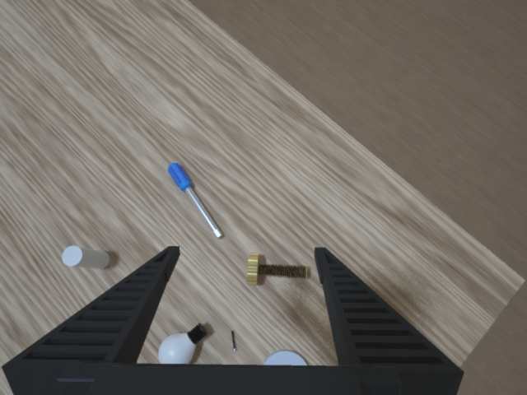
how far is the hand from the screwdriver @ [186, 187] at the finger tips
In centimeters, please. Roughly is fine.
29 cm
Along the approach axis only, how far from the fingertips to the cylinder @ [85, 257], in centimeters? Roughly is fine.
17 cm
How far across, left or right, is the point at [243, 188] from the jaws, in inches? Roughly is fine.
left: 1 in
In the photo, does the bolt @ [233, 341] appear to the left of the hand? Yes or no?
yes
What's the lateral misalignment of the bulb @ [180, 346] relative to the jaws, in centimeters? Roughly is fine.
left: 8 cm
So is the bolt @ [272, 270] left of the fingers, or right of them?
right
